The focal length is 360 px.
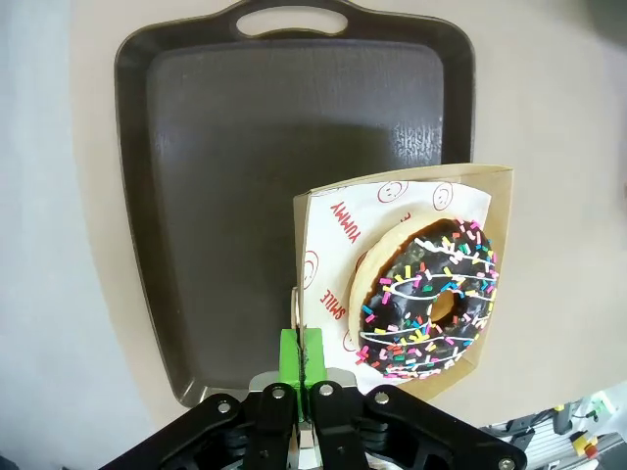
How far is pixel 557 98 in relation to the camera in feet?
0.878

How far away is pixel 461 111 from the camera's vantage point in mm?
258

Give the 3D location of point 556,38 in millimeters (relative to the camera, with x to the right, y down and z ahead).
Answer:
(238, -196, 246)

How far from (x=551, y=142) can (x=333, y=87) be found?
0.219m

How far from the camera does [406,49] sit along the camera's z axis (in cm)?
25.4

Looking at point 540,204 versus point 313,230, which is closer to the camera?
point 313,230

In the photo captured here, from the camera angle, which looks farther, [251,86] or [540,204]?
[540,204]

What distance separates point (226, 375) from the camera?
368mm

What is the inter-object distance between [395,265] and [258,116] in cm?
18.7

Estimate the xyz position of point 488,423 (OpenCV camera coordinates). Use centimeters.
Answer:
(25.7, 27.0, 42.5)

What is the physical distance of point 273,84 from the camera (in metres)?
0.263

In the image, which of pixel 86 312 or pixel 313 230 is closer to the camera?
pixel 313 230

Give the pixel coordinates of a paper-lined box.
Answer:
(403,175)

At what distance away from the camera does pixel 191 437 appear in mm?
80

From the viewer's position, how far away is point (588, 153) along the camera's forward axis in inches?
11.28

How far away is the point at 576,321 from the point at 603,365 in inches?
6.46

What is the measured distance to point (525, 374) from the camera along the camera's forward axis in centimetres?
39.2

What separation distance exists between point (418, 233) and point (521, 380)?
39.7cm
